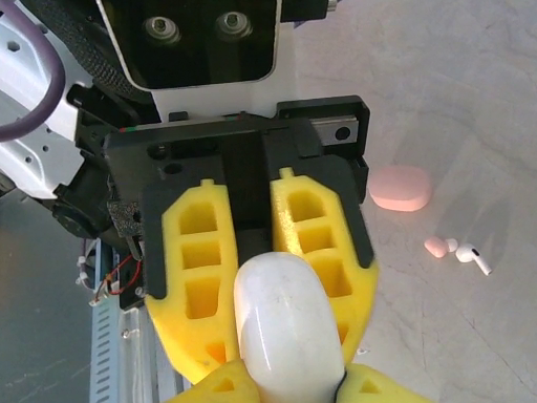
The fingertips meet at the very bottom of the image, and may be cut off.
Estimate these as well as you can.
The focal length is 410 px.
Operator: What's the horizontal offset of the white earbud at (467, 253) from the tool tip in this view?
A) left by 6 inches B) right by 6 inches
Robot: B)
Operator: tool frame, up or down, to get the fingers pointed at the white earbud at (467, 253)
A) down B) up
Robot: A)
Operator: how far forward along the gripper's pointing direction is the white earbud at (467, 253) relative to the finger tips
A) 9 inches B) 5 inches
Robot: A)
